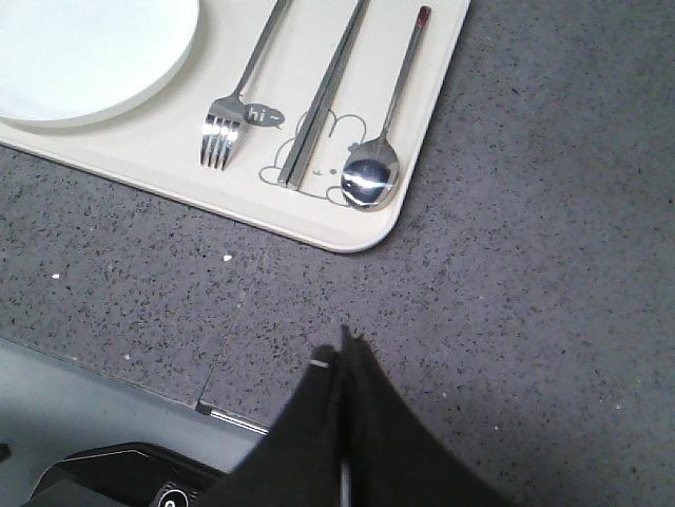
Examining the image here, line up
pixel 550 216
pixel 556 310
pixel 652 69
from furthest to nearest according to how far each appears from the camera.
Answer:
pixel 652 69
pixel 550 216
pixel 556 310

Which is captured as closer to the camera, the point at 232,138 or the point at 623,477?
the point at 623,477

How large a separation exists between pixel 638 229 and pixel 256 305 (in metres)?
0.24

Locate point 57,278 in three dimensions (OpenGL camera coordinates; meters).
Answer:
(-0.167, -0.022, -0.316)

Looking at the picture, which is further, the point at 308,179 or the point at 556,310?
the point at 308,179

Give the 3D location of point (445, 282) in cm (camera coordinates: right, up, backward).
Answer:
(6.8, -2.5, -31.7)

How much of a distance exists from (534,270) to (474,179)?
7.2cm

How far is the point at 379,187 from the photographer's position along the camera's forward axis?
33.4 cm

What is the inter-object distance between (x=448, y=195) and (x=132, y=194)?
207mm

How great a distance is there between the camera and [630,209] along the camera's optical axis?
0.34 meters

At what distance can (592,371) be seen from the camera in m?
0.29

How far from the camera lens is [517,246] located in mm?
327

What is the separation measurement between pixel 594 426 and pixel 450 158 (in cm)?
18.2

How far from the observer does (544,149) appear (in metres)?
0.36

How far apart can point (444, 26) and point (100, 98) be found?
10.20 inches

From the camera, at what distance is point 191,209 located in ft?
1.10

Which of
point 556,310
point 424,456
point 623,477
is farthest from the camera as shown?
point 556,310

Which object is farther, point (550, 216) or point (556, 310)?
point (550, 216)

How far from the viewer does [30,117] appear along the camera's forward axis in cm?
35.5

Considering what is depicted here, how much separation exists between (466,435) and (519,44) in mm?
287

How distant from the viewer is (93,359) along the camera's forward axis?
0.972ft

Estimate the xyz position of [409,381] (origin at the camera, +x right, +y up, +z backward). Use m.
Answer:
(0.042, -0.079, -0.292)

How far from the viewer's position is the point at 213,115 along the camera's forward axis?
1.169ft
